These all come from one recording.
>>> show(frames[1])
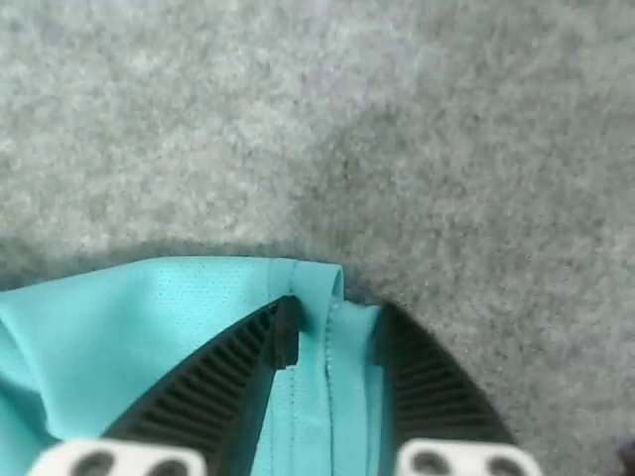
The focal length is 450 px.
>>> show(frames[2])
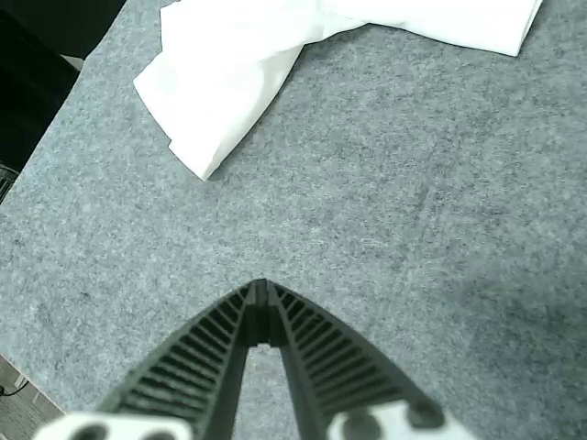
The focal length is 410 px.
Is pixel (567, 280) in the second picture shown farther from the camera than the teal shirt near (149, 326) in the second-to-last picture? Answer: Yep.
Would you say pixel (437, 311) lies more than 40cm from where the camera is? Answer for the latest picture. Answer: Nope.
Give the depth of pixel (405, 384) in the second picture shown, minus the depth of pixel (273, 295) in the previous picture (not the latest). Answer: -3.4cm.
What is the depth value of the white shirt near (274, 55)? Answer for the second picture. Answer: Approximately 30.9cm.
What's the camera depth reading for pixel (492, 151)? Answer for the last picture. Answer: Approximately 26.0cm.
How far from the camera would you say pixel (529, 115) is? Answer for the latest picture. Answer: Approximately 25.9cm.
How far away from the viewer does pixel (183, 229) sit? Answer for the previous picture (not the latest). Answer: Approximately 12.6cm.
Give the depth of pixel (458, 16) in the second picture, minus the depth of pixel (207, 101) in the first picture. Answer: 17.3cm.
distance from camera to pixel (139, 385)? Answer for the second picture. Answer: Approximately 8.9cm.
